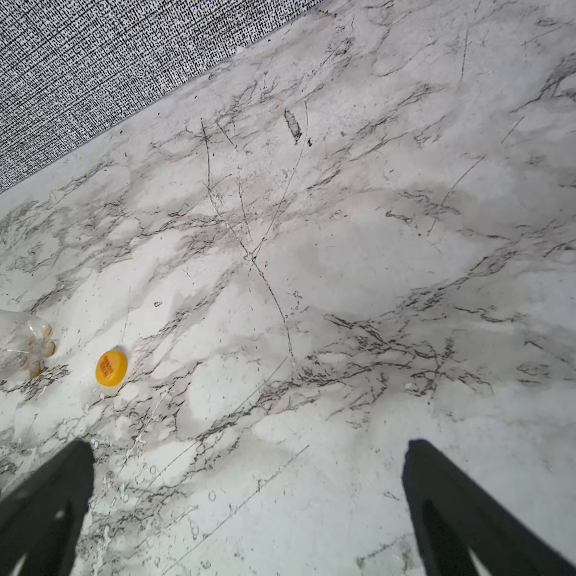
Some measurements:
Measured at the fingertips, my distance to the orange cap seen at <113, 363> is 0.227 m.
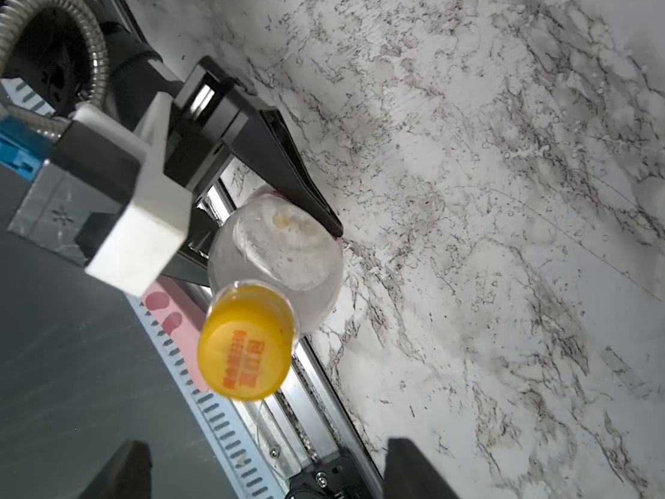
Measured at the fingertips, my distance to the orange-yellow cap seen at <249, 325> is 0.034 m.
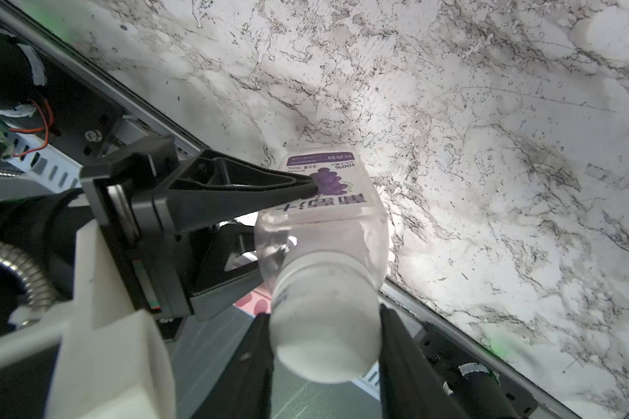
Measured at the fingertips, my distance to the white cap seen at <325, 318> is 0.019 m.
